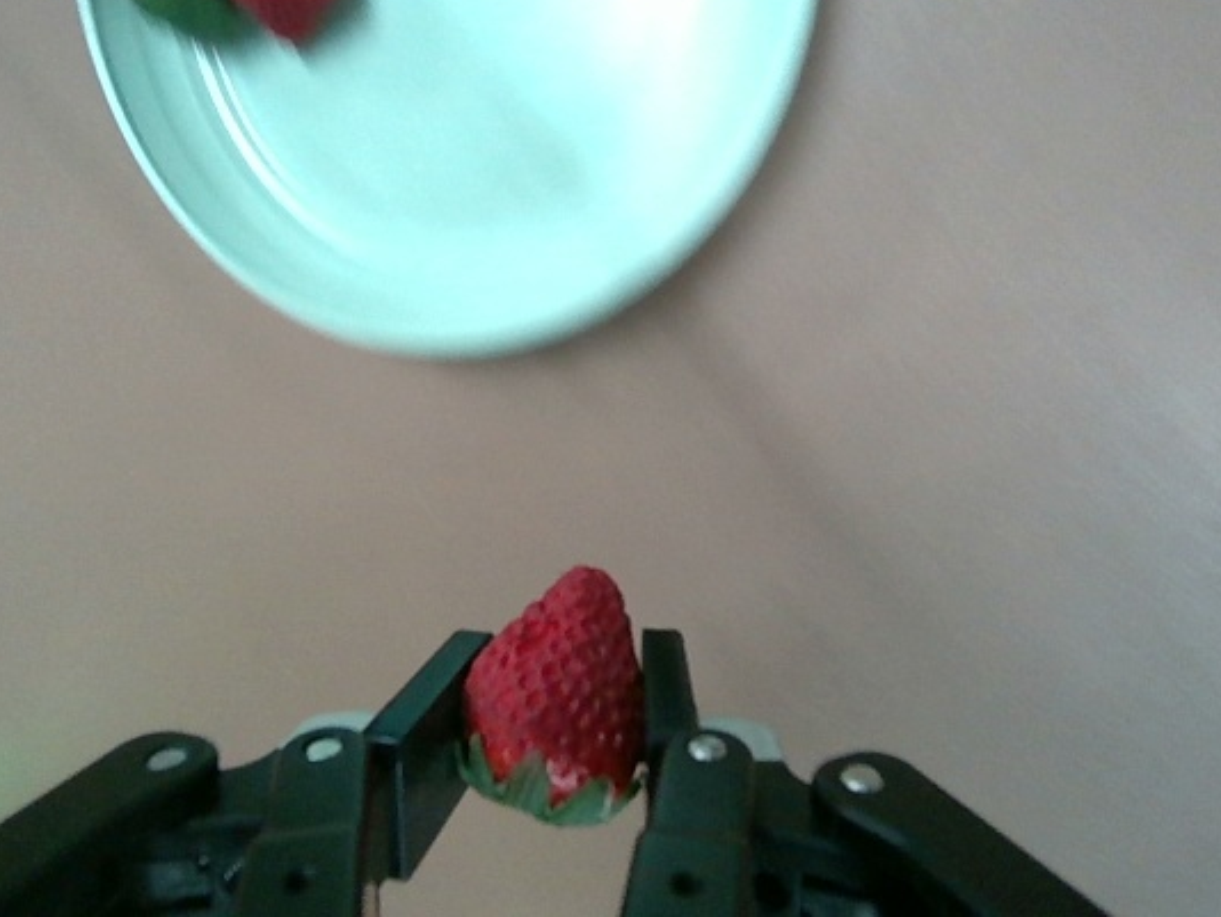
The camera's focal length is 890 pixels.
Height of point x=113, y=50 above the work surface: 2.3 centimetres
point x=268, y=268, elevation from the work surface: 2.0 centimetres
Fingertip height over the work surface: 10.0 centimetres
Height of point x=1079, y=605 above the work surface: 0.0 centimetres
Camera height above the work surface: 23.7 centimetres
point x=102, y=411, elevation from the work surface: 0.0 centimetres
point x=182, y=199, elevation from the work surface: 2.3 centimetres
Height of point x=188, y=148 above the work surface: 1.6 centimetres
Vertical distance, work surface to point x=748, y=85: 1.8 centimetres
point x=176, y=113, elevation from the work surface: 1.5 centimetres
